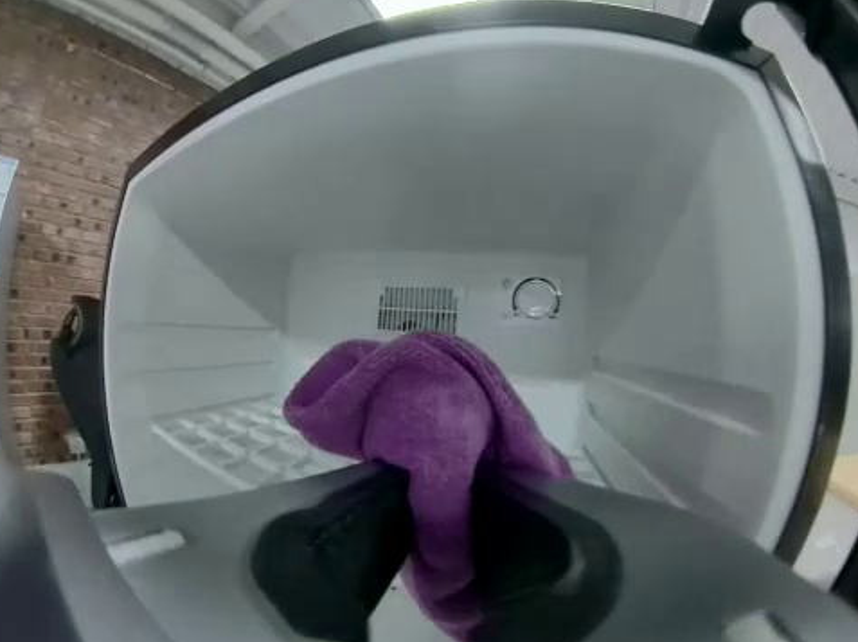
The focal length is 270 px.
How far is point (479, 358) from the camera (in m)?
0.10
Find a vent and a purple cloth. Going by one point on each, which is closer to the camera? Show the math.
Vent: at (403, 306), depth: about 27.8 cm
Purple cloth: at (423, 403), depth: about 9.2 cm
Comparison: 9.2 < 27.8
Closer to the camera: purple cloth
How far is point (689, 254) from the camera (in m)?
0.07
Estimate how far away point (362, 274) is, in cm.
28.9
